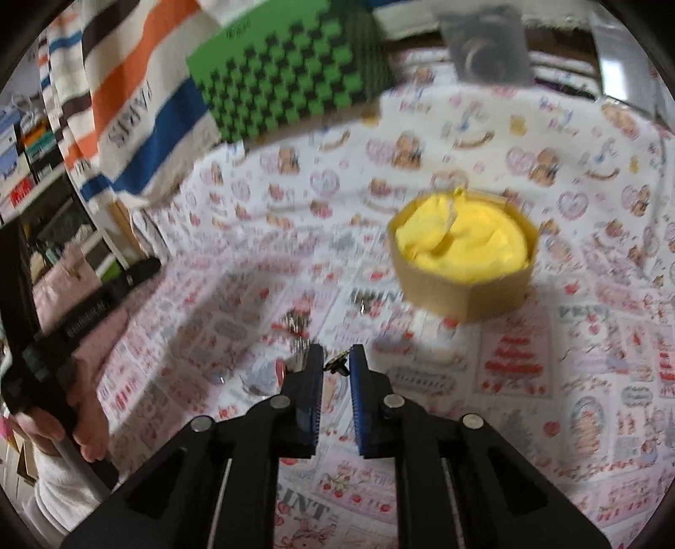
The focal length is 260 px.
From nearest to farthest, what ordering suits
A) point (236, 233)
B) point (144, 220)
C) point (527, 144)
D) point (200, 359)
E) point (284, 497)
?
1. point (284, 497)
2. point (527, 144)
3. point (200, 359)
4. point (236, 233)
5. point (144, 220)

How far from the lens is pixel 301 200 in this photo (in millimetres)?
298

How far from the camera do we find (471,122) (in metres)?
0.162

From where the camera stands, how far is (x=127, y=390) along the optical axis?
21.3 centimetres

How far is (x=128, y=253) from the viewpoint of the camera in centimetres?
107.2

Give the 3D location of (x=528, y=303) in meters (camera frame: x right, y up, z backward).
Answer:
(0.145, -0.013, -0.155)

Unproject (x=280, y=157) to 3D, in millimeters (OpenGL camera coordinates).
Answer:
(-62, 143, -261)

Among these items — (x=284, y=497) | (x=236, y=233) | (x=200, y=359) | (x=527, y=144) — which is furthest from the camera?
(x=236, y=233)

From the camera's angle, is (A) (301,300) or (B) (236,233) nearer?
(A) (301,300)

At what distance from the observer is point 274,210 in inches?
13.03

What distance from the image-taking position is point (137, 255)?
3.723 ft

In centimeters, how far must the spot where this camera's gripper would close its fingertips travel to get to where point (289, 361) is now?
7.4

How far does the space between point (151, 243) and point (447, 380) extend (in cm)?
69.1

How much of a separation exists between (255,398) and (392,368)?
0.101m

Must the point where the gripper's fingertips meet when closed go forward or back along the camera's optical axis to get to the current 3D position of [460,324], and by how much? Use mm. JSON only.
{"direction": "forward", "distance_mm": 36}

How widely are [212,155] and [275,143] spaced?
0.120m

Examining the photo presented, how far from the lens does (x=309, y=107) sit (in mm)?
188

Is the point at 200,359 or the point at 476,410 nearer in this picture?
the point at 476,410

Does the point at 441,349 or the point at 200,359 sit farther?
the point at 200,359

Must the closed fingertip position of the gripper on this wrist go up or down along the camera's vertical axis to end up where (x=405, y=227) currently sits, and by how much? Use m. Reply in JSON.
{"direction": "up", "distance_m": 0.081}

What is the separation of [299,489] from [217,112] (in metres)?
0.340

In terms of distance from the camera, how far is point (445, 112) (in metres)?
0.165

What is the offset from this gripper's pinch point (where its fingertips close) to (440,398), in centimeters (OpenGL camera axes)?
(6.0, -3.0, -0.4)

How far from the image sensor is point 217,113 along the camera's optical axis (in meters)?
0.215

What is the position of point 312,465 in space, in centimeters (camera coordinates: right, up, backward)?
(-1.3, -10.6, -12.5)

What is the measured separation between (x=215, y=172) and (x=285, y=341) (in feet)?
0.882

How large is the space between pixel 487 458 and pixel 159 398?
0.265 metres
